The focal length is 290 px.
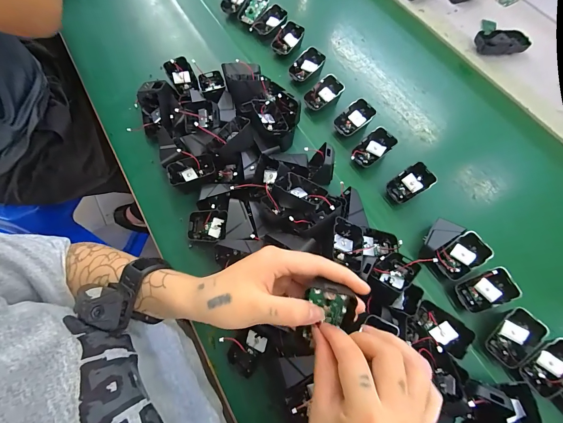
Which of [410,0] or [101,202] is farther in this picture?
[101,202]

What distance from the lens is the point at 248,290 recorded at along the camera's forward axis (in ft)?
0.76

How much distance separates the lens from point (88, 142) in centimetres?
55.3

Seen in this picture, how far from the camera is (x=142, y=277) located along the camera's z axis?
0.920ft

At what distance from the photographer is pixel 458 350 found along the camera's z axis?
342 millimetres

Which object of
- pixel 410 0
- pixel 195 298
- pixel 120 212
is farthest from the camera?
pixel 120 212

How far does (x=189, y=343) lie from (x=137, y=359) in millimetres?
142

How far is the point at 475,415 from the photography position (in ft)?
1.12

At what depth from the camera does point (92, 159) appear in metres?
0.57

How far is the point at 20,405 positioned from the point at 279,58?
62.6 centimetres

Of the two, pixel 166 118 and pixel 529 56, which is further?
pixel 529 56

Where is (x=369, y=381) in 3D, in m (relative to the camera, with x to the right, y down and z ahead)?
(0.057, 0.110, 0.186)

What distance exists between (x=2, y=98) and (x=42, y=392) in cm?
54.3

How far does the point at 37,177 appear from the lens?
21.32 inches

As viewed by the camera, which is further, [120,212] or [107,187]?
[120,212]

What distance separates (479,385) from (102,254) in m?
0.43

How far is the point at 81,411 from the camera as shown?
7.49 inches

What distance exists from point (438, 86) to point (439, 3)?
26.9 cm

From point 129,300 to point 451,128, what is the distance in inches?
25.06

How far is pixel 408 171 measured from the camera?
1.512 feet

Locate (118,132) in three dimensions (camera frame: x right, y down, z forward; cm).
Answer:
(-28.2, -13.7, 49.7)

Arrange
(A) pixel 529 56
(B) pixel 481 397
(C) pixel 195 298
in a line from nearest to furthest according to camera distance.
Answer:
(C) pixel 195 298, (B) pixel 481 397, (A) pixel 529 56

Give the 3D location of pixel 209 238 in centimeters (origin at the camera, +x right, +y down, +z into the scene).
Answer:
(-10.5, 3.9, 42.1)
